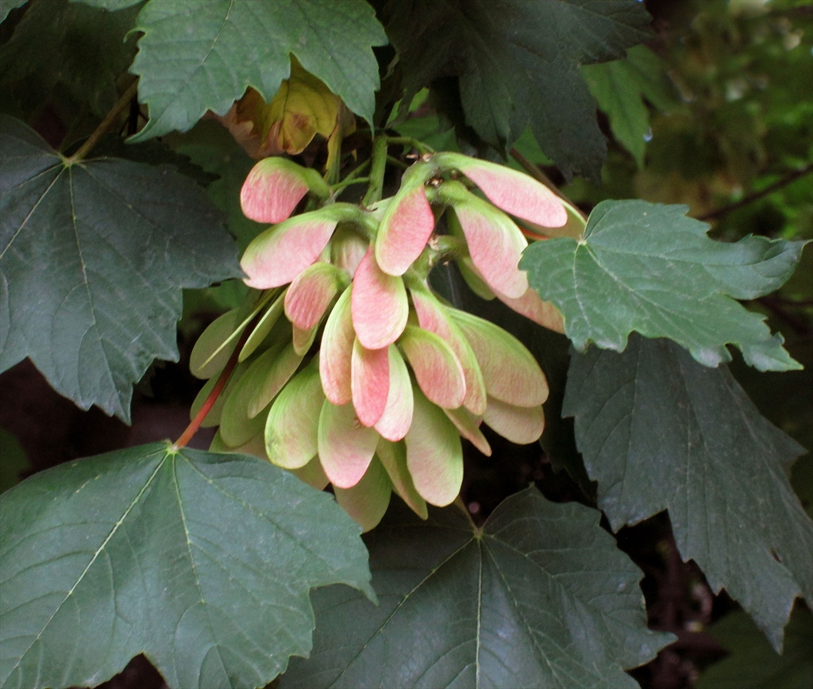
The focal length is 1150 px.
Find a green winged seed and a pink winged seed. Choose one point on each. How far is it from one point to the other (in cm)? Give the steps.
Green winged seed: pixel (433, 453), depth: about 29.7 cm
Pink winged seed: pixel (513, 191), depth: about 30.0 cm
Offset in the image plane: about 7.1 cm
Depth offset = 30.0 - 29.7 = 0.3 cm
Total distance = sqrt(offset in the image plane^2 + depth offset^2) = sqrt(7.1^2 + 0.3^2) = 7.1 cm
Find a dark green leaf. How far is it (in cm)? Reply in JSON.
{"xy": [664, 283], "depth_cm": 29.5}
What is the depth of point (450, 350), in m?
0.28
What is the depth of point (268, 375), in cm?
30.3
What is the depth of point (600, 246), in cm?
30.6
